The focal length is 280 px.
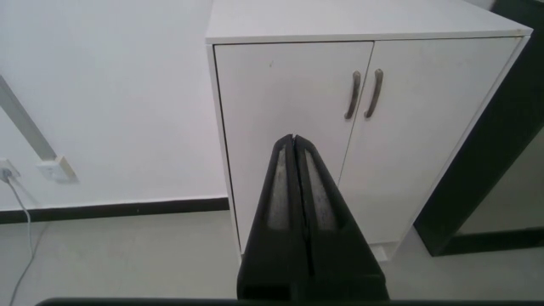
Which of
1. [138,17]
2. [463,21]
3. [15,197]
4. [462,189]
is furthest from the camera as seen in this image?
[15,197]

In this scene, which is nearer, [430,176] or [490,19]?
[490,19]

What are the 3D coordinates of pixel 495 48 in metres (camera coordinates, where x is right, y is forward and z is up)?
(0.425, 0.514, 0.202)

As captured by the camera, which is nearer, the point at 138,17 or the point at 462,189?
the point at 138,17

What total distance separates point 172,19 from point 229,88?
0.359 metres

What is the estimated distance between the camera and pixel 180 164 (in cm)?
104.8

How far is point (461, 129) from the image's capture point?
0.644 meters

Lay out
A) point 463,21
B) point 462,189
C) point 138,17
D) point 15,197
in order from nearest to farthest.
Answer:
point 463,21, point 138,17, point 462,189, point 15,197

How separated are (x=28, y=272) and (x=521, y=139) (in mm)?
1669

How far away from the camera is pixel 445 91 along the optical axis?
1.865 ft

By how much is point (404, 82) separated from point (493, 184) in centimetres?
51.2

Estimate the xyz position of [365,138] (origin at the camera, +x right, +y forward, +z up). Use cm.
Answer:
(21.9, 63.4, 4.1)

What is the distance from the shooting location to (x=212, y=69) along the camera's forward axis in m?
0.470

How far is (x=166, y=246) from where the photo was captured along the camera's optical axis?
1121mm

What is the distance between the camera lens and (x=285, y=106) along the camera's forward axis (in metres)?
0.551

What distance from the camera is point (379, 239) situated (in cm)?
96.8

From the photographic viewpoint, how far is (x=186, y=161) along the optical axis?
3.414 feet

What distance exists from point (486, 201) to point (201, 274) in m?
1.021

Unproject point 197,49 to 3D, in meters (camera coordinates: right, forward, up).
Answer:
(-0.198, 0.769, 0.294)

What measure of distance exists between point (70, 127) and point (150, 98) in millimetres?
299

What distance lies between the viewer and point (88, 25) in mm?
711

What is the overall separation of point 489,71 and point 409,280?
834 millimetres

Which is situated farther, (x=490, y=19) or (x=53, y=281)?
(x=53, y=281)
